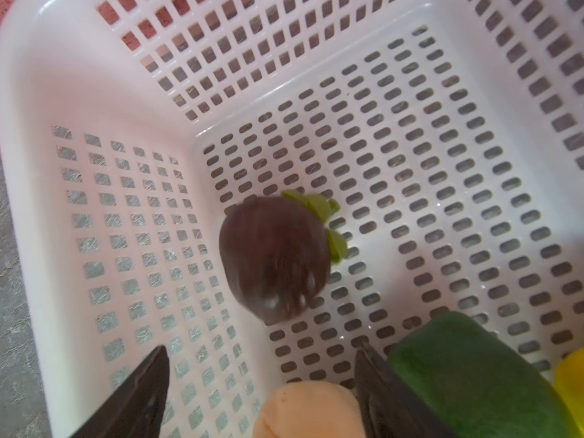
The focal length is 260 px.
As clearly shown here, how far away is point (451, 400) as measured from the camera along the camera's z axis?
0.344 feet

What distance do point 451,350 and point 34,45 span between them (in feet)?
0.712

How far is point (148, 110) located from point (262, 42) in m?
0.080

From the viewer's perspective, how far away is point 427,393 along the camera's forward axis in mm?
109

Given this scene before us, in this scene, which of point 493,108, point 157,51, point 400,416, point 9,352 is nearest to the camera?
point 400,416

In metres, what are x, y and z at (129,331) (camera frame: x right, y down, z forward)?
(-0.068, 0.044, 0.100)

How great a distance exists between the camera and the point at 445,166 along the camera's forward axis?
0.166m

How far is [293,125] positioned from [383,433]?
0.517 ft

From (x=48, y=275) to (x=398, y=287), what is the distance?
0.173m

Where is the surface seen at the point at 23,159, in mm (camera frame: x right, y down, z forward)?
(-108, -22, 89)

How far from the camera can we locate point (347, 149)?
0.571 feet

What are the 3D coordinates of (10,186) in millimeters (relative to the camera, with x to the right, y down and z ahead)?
(-111, -12, 87)

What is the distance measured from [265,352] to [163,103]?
0.164m

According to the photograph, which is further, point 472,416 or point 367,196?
point 367,196

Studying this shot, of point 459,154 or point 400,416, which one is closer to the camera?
point 400,416

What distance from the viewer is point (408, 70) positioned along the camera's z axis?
0.176 metres

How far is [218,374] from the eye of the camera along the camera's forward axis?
135 mm

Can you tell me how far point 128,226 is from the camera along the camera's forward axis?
0.117m

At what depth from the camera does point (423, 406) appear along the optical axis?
0.235 feet

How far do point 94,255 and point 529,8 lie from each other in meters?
0.230

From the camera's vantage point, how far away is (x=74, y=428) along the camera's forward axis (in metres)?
0.076

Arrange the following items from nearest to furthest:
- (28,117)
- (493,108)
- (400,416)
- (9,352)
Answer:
(400,416) < (28,117) < (493,108) < (9,352)

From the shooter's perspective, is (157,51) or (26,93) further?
(157,51)
